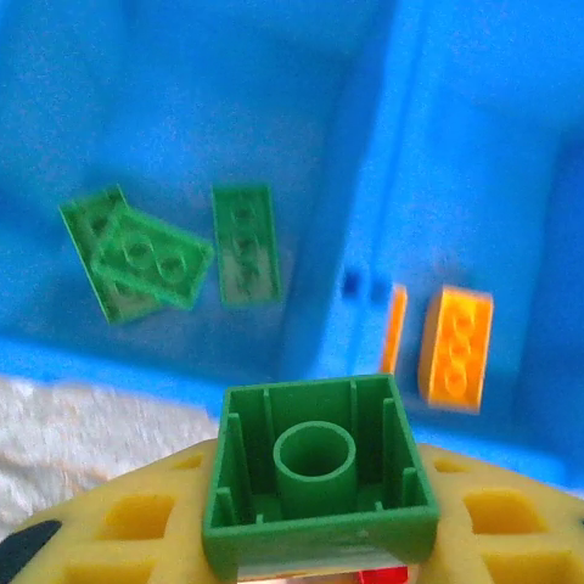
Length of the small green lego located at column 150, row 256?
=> About 4.9 cm
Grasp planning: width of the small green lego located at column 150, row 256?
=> About 3.4 cm
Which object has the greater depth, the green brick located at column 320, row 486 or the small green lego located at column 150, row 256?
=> The small green lego
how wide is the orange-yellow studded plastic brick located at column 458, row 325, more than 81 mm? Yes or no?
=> No
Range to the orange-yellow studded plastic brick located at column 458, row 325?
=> About 27.2 cm
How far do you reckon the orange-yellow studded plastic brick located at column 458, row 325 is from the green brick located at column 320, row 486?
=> About 21.3 cm
